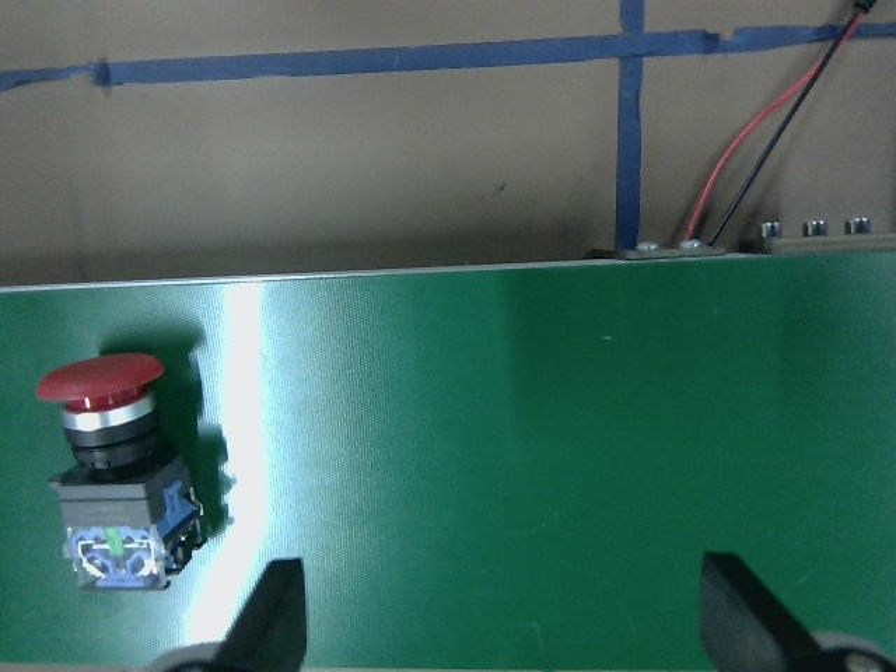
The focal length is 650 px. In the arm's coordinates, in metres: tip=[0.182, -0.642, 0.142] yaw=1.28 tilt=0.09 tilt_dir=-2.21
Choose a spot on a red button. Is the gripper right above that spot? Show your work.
Red button: at (109, 381)
Spot straight below the gripper: (502, 479)
Error right in the image: about -0.130 m
Error up in the image: about 0.039 m
Image right, in the arm's axes = (cos(yaw), sin(yaw)) = (cos(1.28), sin(1.28)) = (0.287, 0.958)
Image up, in the arm's axes = (-sin(yaw), cos(yaw)) = (-0.958, 0.287)
Move = error right * image right + error up * image up = -0.130 * (0.287, 0.958) + 0.039 * (-0.958, 0.287) = (-0.075, -0.113) m
New position = tip + move = (0.182, -0.642) + (-0.075, -0.113) = (0.107, -0.755) m
Distance to move = sqrt((-0.075)^2 + (-0.113)^2) = 0.136 m
Lined up (within 0.02 m)? 0.136 >= 0.02, so no
